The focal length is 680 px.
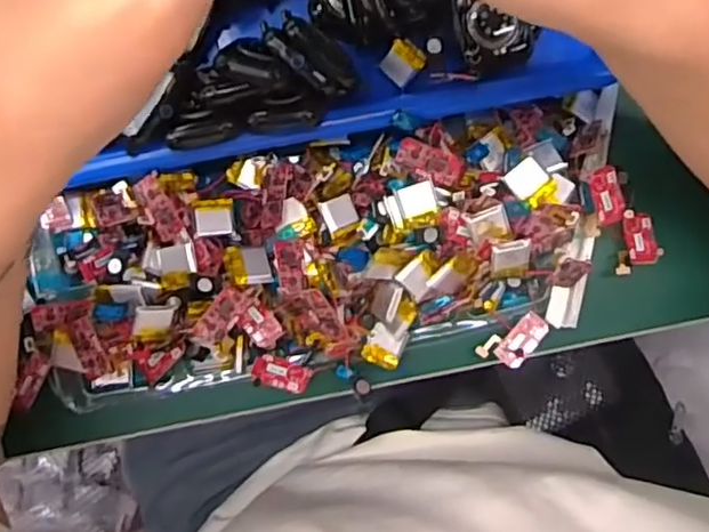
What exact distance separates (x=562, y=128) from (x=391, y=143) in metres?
0.092

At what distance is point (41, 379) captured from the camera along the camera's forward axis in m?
0.345

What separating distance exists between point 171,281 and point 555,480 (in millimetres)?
208

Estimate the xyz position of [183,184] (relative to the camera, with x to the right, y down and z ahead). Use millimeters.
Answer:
(-82, -39, 329)

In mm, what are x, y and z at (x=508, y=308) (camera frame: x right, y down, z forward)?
(80, 22, 353)

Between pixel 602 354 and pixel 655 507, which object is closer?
pixel 655 507

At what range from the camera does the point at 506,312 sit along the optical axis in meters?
0.352

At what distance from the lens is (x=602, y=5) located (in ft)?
0.631

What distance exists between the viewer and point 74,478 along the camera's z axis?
866 mm

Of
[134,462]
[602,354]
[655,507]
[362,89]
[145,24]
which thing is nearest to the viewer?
[145,24]

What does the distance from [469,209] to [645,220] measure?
107 millimetres

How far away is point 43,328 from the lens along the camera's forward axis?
335 millimetres

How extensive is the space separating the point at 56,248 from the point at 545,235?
23.9cm

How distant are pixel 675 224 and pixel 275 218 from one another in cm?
20.8

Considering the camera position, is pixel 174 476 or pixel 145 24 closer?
pixel 145 24

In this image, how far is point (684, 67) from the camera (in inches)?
8.37

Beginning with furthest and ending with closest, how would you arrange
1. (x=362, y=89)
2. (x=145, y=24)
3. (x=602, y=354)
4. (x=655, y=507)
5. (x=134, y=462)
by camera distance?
1. (x=134, y=462)
2. (x=602, y=354)
3. (x=362, y=89)
4. (x=655, y=507)
5. (x=145, y=24)

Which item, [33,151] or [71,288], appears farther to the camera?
[71,288]

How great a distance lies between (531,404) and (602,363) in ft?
0.194

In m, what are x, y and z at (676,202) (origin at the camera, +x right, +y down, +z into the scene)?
(0.170, -0.033, 0.354)

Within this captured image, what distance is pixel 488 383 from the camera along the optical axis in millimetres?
502

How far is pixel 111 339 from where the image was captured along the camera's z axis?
333mm

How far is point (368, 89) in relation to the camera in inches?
13.20
